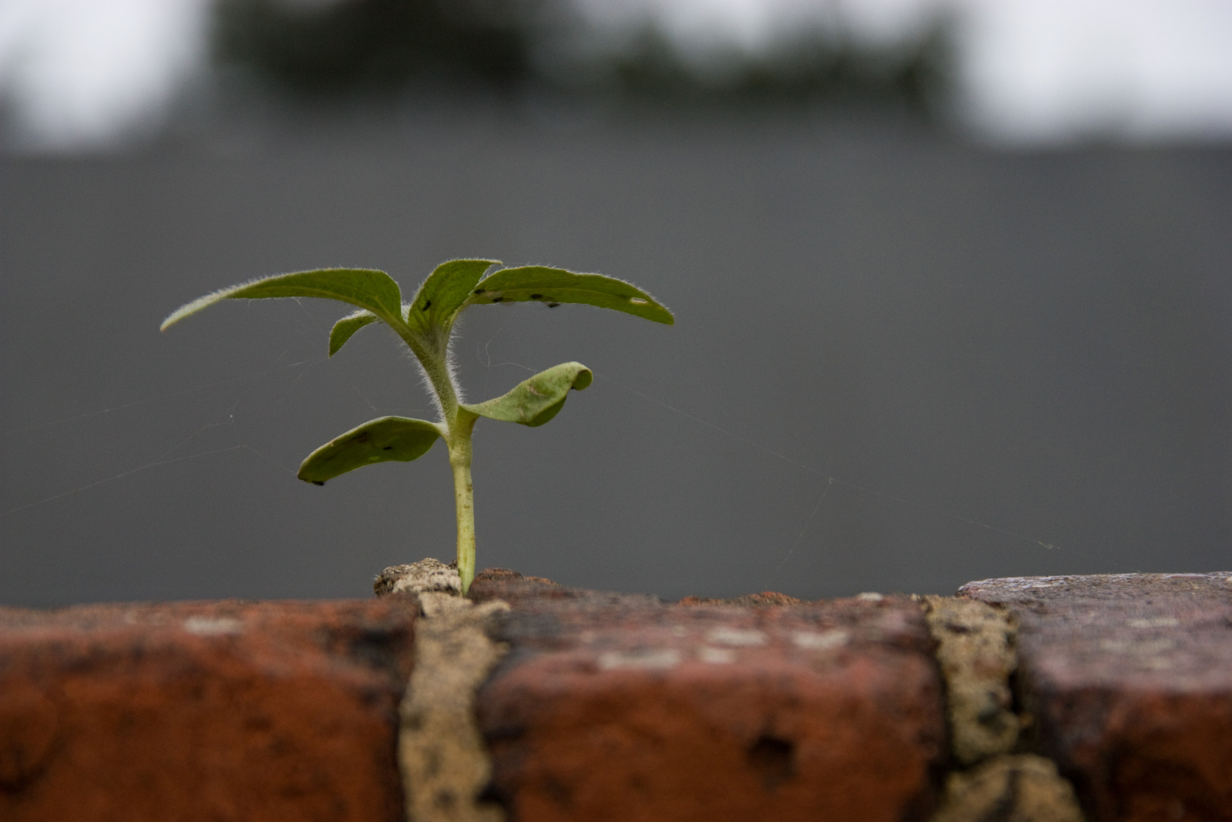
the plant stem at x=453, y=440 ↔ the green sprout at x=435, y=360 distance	1.6cm
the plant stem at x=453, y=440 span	4.7cm
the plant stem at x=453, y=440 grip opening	0.4cm
